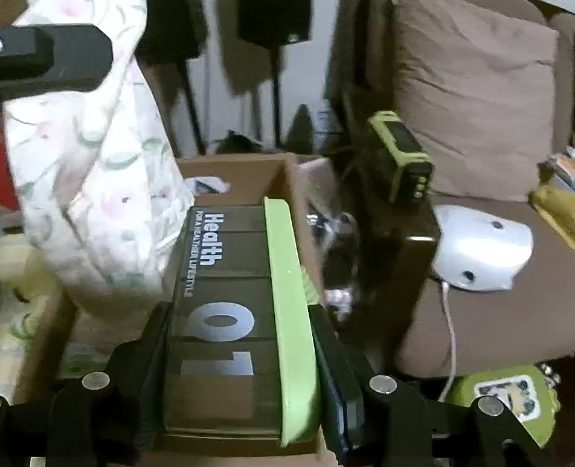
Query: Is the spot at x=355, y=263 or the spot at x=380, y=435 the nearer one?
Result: The spot at x=380, y=435.
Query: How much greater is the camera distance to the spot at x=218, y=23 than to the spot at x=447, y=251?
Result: 28.5 cm.
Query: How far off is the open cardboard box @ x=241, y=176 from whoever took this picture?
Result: 45.7 cm.
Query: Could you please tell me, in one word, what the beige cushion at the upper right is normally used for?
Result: Comfort
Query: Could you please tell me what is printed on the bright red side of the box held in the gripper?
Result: The side of that box is bright green rather than red, and no printing can be made out on it.
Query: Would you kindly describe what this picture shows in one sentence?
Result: A dark box with a bright green side and the word "Health" on it is held by a black gripper over an open cardboard box, with a pale patterned cloth on the left and a brown sofa with a beige cushion on the right.
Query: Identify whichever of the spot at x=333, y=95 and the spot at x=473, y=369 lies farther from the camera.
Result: The spot at x=333, y=95.
